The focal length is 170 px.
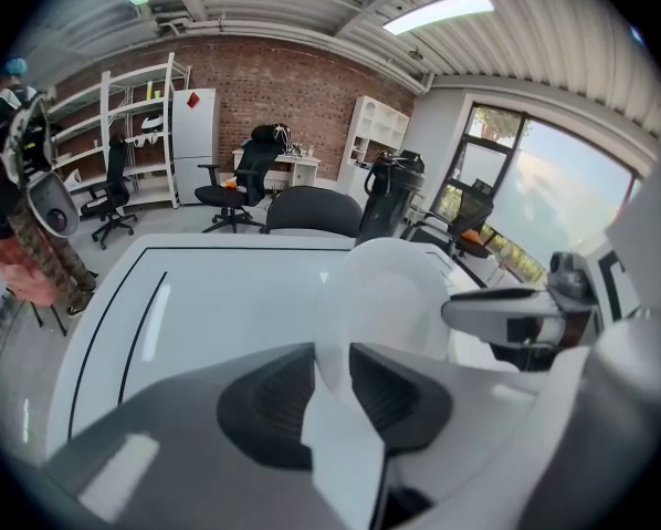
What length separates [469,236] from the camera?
5.816 feet

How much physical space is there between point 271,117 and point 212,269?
9.663ft

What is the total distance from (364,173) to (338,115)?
1.15 metres

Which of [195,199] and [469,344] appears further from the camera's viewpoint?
[195,199]

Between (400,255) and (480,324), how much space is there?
0.287 ft

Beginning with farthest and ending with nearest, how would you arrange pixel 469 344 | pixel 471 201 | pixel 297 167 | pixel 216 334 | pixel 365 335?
pixel 297 167 → pixel 471 201 → pixel 469 344 → pixel 216 334 → pixel 365 335

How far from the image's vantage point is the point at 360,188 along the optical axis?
263.5 cm

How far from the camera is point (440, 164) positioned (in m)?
2.22

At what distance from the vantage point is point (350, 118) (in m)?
2.34

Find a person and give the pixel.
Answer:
(12,190)

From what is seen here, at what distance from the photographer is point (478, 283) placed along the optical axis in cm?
194.4

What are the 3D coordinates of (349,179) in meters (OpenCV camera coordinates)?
(0.319, -1.406, 2.555)

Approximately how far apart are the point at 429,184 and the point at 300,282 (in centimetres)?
319.0

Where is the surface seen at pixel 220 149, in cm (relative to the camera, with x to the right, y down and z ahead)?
(-172.5, -179.4, 201.2)

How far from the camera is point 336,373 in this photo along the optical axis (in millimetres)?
104

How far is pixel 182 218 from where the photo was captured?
165.0 cm

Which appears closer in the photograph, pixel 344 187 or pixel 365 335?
pixel 365 335

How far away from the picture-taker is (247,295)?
21.4cm
